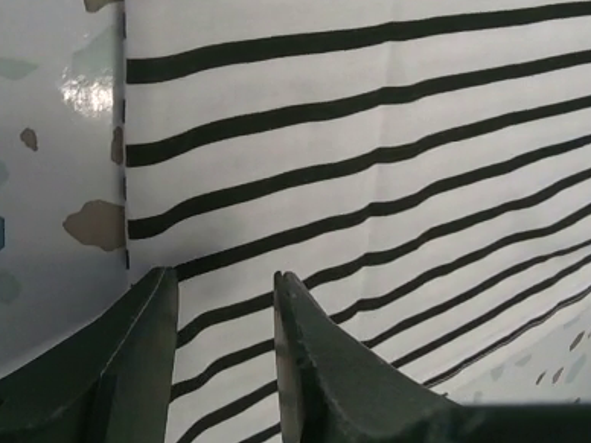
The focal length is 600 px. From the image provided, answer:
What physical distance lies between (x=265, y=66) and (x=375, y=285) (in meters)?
0.097

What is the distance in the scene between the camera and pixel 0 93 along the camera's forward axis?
0.362ft

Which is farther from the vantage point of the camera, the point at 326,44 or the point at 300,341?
the point at 326,44

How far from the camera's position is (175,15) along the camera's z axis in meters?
0.126

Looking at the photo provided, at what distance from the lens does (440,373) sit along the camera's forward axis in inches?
10.58

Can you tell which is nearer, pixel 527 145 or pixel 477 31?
pixel 477 31

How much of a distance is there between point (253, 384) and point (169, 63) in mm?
110

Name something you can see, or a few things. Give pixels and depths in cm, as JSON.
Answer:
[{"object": "striped cloth", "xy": [445, 86], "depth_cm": 19.0}]

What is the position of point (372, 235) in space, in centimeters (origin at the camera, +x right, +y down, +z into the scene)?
(2.5, 0.4, 19.9)

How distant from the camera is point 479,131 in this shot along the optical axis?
211 millimetres

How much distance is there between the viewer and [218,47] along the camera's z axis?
0.135m

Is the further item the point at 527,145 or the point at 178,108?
the point at 527,145

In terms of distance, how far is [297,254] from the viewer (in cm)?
18.1

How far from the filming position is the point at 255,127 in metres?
0.151

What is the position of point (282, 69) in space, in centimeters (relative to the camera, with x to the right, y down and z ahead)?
(-0.3, -3.9, 14.9)

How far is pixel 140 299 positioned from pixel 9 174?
3.8cm

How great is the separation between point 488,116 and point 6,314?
0.165 meters

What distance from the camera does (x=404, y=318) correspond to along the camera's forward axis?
0.232 metres
